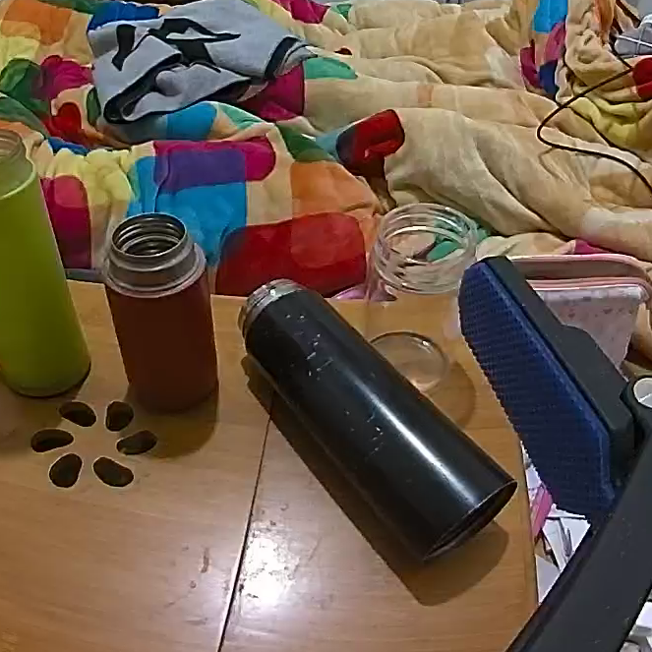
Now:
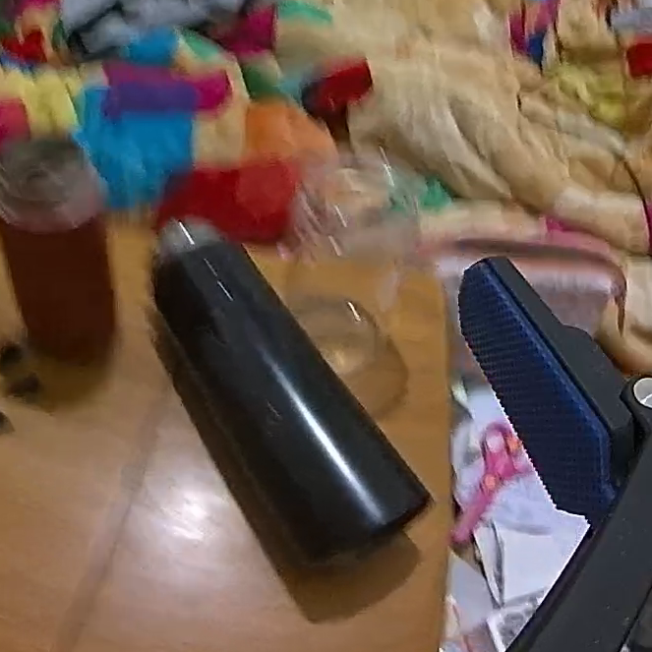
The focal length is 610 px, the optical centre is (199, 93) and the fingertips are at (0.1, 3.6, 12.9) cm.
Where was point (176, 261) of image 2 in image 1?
[264, 314]
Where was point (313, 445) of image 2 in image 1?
[413, 456]
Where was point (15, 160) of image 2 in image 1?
[122, 238]
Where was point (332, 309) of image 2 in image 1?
[403, 341]
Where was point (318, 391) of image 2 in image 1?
[410, 411]
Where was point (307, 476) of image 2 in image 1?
[411, 483]
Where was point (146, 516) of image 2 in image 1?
[267, 536]
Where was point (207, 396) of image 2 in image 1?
[309, 428]
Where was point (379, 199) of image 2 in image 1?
[429, 241]
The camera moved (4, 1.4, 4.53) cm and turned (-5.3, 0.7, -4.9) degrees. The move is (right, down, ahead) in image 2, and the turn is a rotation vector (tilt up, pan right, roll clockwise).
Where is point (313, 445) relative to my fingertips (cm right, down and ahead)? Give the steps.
In image 1: (413, 456)
Lens distortion: too large to triangulate
Estimated depth ≈ 22.3 cm
Right of the camera ≈ 4.8 cm
Down from the camera ≈ 14.9 cm
From the fingertips = (right, down, depth) - fingertips = (4.8, 14.9, 22.3) - (0.1, 3.6, 12.9) = (4.7, 11.3, 9.4) cm
Between the fingers? no
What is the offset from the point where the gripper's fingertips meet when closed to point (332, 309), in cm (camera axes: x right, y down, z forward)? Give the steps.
In image 1: (403, 341)
Lens distortion: too large to triangulate
Estimated depth ≈ 32.7 cm
Right of the camera ≈ 7.6 cm
Down from the camera ≈ 12.3 cm
From the fingertips = (right, down, depth) - fingertips = (7.6, 12.3, 32.7) - (0.1, 3.6, 12.9) = (7.5, 8.7, 19.8) cm
Between the fingers? no
